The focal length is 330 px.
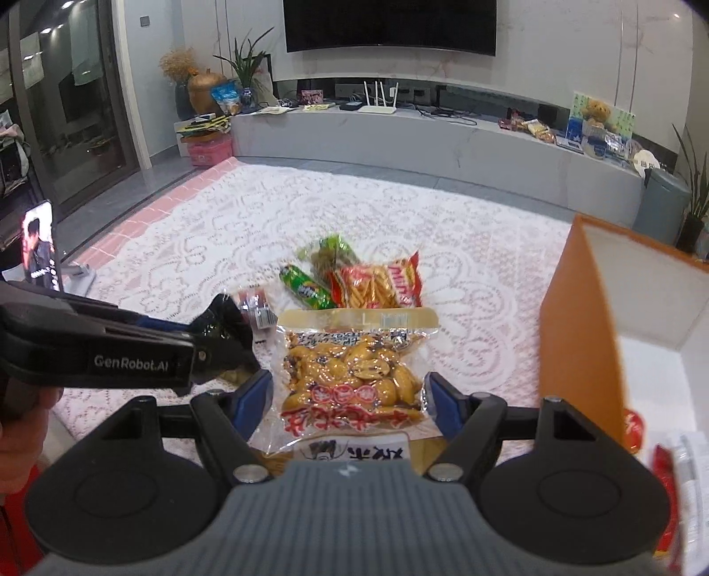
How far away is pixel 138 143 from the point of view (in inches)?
82.24

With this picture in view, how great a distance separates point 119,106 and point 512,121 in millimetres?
2790

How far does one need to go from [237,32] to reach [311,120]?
3.353ft

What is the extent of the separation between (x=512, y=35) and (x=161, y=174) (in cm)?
247.4

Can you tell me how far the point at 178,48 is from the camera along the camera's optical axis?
5.950ft

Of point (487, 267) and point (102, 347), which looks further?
point (487, 267)

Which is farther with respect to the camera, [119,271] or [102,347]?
[119,271]

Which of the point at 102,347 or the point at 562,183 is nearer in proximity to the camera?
the point at 102,347

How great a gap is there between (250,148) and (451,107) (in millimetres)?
1321

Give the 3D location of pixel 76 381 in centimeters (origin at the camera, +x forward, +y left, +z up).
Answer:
(7.7, 8.8, -2.7)

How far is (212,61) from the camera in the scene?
6.210 feet

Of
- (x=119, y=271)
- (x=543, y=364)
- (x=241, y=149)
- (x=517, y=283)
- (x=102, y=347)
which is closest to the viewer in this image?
(x=102, y=347)

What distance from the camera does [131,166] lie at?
2.188 metres

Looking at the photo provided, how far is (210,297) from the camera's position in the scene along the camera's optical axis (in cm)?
35.2

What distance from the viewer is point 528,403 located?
239 mm

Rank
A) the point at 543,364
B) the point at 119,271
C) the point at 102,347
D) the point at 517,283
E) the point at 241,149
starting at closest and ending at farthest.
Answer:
1. the point at 102,347
2. the point at 543,364
3. the point at 517,283
4. the point at 119,271
5. the point at 241,149

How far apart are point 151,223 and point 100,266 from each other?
12.8cm

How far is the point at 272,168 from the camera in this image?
2.205 feet

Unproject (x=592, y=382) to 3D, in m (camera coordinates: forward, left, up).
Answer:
(0.147, -0.137, -0.047)

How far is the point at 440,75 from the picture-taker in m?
1.485

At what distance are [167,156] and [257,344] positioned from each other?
2.864 meters

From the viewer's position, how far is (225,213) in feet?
1.661

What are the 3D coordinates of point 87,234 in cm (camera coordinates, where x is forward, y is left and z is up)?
(150.1, 157.6, 38.6)
